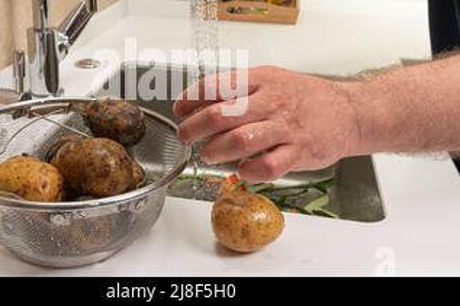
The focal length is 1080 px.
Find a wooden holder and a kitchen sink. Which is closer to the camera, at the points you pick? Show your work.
Wooden holder: pixel (261, 10), depth ≈ 179.3 cm
Kitchen sink: pixel (203, 180), depth ≈ 137.5 cm
Compare the depths: 137.5 < 179.3
Closer to the camera: kitchen sink
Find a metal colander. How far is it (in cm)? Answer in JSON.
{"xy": [67, 218], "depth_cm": 94.6}
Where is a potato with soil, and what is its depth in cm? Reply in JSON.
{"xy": [95, 167], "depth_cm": 96.9}
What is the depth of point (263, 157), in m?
0.96
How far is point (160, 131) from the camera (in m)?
1.11
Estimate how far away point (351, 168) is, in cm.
136.2
